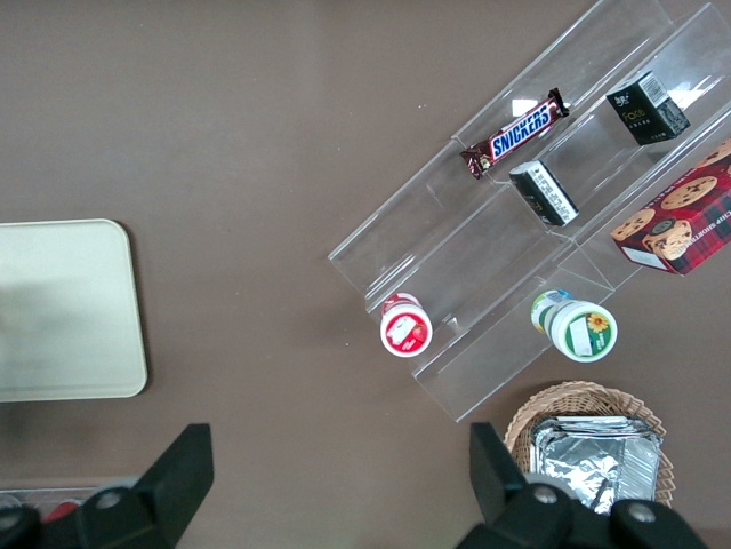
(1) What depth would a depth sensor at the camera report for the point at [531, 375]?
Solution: 66 cm
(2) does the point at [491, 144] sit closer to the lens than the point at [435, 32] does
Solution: yes
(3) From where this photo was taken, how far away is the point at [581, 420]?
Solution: 61 cm
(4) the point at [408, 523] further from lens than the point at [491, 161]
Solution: yes
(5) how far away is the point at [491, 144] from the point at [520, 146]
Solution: 5 cm
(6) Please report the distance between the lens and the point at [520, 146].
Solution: 53 cm
